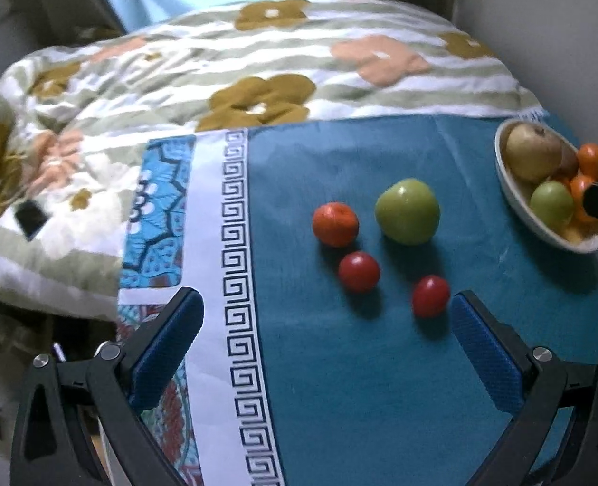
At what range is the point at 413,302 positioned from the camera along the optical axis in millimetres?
210

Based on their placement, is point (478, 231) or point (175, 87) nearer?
point (478, 231)

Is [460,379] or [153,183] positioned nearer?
[460,379]

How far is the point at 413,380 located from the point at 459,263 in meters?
0.112

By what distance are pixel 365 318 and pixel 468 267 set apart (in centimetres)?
10.7

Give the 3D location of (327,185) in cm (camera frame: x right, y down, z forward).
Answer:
(2.8, -5.6, 27.5)

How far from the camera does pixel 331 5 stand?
80.5 cm

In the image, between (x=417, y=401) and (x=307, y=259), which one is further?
(x=307, y=259)

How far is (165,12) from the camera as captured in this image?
98.5 cm

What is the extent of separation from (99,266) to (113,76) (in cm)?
64.0

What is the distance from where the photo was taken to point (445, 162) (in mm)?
285

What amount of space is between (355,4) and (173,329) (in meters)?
1.192

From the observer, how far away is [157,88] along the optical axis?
0.653m

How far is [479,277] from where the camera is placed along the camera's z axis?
0.227 metres

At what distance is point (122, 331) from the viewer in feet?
0.699

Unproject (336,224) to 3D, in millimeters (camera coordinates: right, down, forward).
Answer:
(29, -14, 224)

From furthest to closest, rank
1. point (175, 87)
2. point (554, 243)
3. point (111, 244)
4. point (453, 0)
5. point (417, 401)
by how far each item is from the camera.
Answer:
point (453, 0) → point (175, 87) → point (111, 244) → point (554, 243) → point (417, 401)

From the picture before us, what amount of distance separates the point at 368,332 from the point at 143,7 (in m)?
1.622

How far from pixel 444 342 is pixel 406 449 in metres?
0.094

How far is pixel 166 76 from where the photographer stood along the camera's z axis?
667mm

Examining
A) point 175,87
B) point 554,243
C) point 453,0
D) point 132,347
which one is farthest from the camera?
point 453,0

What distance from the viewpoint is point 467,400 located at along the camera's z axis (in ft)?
0.597

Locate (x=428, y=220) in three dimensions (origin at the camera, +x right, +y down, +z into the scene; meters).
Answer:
(0.101, -0.016, 0.213)
